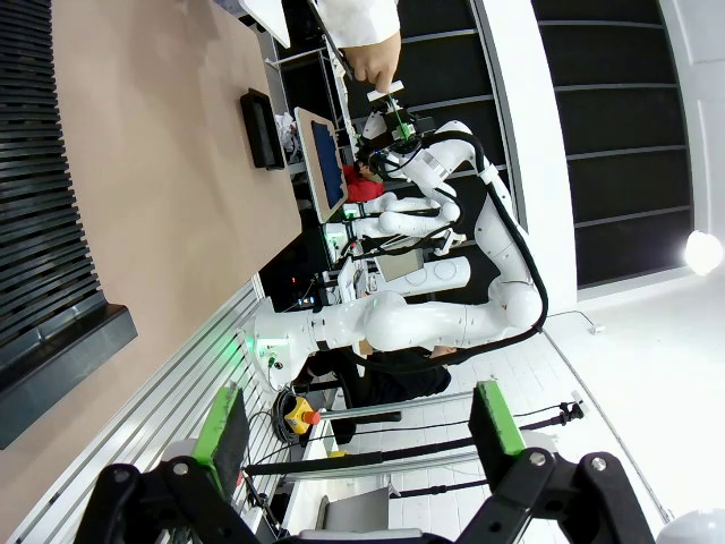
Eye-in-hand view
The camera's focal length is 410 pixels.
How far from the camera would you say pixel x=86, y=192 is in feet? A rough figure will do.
1

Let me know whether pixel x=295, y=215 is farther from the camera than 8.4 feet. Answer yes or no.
No

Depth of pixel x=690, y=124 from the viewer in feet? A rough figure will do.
13

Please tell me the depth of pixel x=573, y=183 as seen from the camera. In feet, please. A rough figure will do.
15

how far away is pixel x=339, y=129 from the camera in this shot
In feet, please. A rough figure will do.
15

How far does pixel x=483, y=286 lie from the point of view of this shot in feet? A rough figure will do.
17

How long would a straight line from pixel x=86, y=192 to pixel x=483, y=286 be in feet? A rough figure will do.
17

